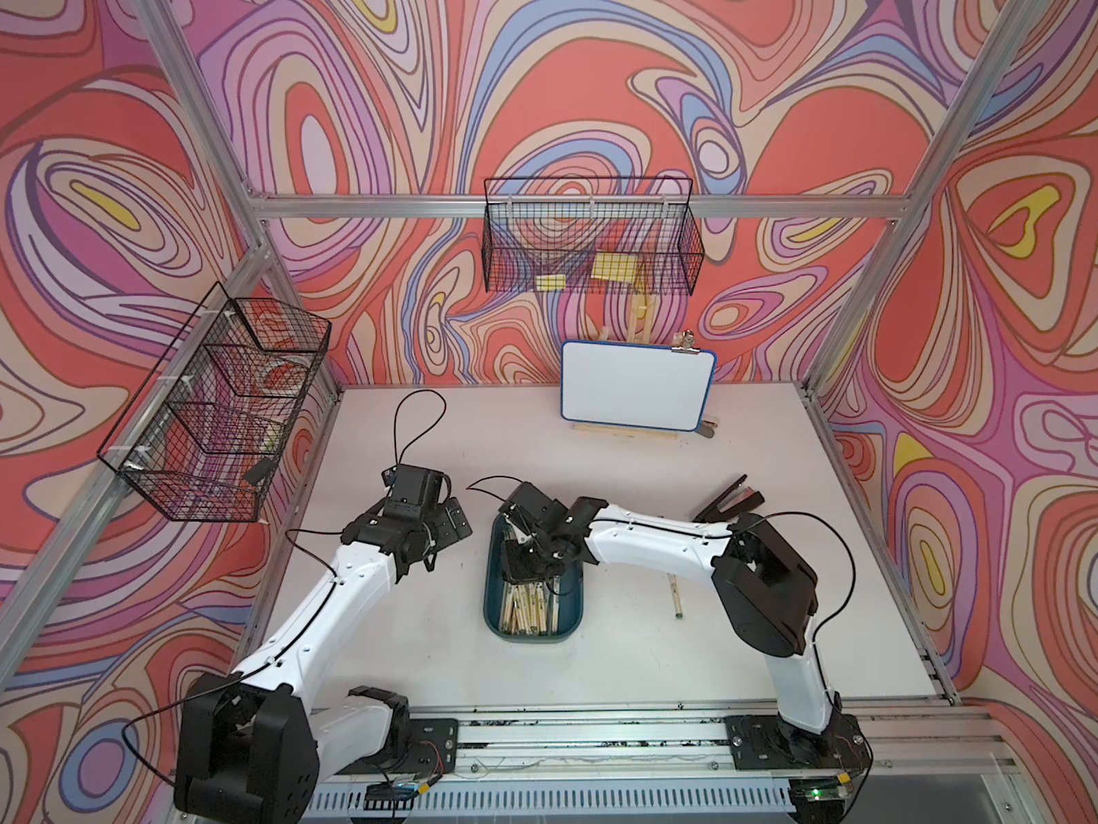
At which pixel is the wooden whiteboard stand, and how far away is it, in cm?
(639, 320), 93.6 cm
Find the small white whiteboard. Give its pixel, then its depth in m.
(646, 385), 0.999 m
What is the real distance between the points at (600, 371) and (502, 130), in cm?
44.3
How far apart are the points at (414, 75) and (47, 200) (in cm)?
50.9
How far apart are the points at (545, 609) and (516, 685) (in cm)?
12.7
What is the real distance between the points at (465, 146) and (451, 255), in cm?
20.4
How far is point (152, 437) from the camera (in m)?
0.664
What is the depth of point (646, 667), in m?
0.830
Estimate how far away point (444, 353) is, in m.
1.196
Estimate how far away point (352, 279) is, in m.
1.043
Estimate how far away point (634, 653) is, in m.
0.842
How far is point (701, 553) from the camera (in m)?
0.530
